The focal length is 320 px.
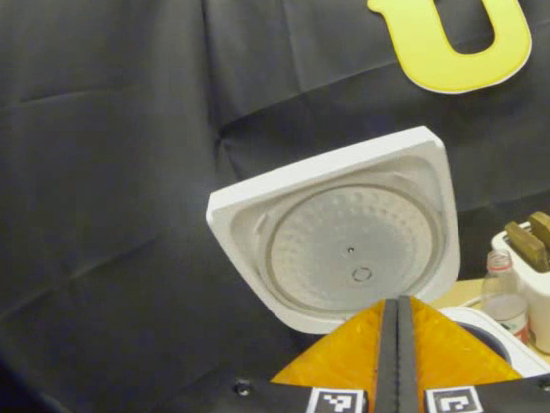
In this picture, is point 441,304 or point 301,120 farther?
point 301,120

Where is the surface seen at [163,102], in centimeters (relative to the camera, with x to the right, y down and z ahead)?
(-32.7, -29.5, 79.8)

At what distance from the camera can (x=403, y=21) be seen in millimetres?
554

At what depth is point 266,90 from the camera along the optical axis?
2.691ft

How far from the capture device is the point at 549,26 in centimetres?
35.8

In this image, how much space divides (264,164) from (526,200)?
2.226ft

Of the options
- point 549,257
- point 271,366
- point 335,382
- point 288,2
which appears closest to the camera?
point 335,382

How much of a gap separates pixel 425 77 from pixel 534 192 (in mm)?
388

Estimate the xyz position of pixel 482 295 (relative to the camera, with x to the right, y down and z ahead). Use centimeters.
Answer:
(27.0, 15.4, 35.7)

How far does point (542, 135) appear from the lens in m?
0.464

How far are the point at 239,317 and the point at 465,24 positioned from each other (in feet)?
3.256

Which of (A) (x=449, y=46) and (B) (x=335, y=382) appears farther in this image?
(A) (x=449, y=46)

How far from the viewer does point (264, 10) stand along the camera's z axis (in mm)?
772

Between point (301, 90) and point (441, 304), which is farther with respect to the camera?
point (301, 90)

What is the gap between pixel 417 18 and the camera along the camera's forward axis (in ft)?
1.744

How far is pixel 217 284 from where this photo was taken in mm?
813

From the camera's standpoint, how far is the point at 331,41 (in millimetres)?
677

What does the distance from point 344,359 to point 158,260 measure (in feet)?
2.293

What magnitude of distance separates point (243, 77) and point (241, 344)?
2.735ft

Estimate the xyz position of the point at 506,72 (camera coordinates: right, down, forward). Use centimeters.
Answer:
(45.3, -30.9, 45.9)

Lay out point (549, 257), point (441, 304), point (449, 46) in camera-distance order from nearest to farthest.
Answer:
point (549, 257) < point (449, 46) < point (441, 304)

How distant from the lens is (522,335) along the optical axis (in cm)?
32.0

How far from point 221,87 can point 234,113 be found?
0.366ft
